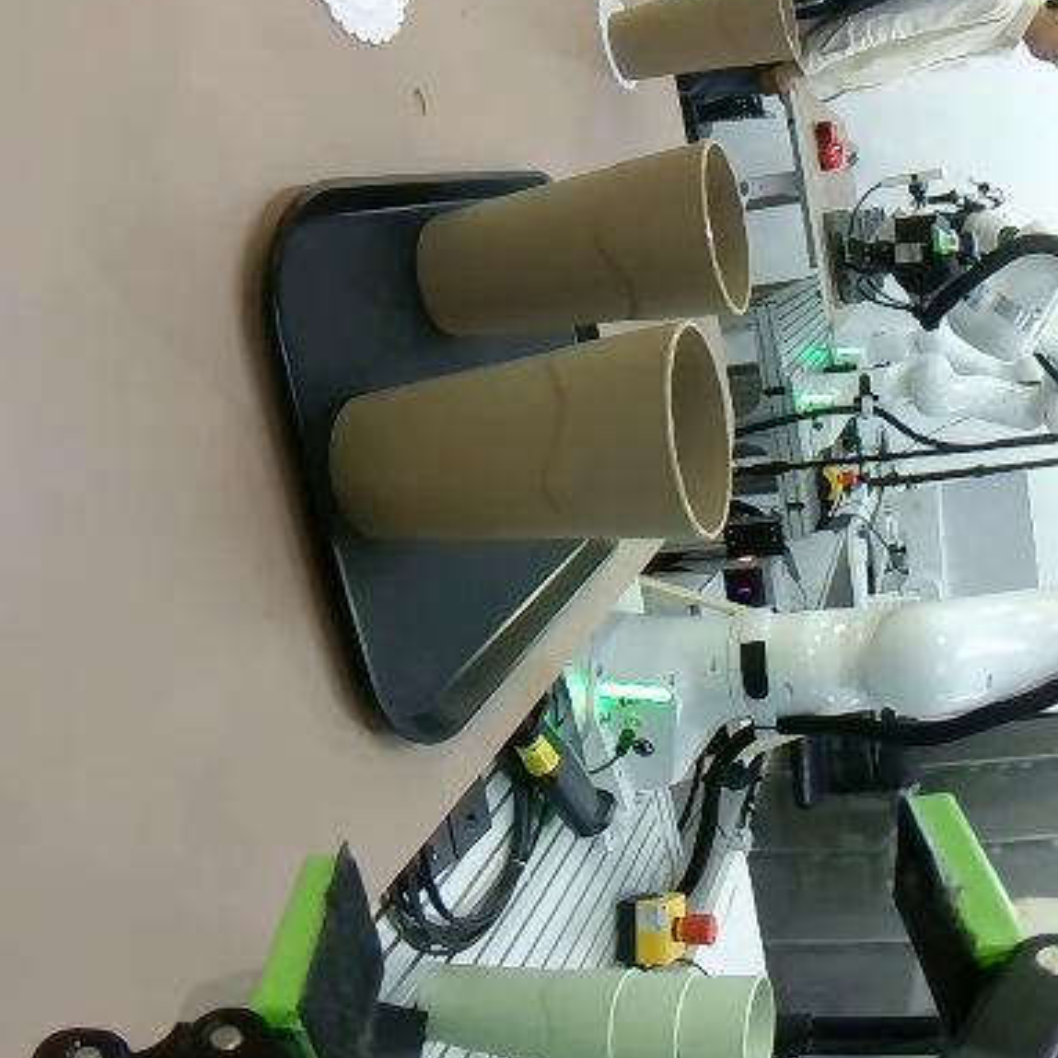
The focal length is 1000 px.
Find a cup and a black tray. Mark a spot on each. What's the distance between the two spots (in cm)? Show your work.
Cup: pixel (639, 238), depth ≈ 45.3 cm
Black tray: pixel (435, 620), depth ≈ 48.7 cm
Gap across the image ≈ 20.7 cm
Depth gap = 48.7 - 45.3 = 3.4 cm
Total distance = sqrt(gap across the image^2 + depth gap^2) = sqrt(20.7^2 + 3.4^2) = 21.0 cm
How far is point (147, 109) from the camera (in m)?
0.318
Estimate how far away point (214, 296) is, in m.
0.356
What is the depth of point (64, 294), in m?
0.284
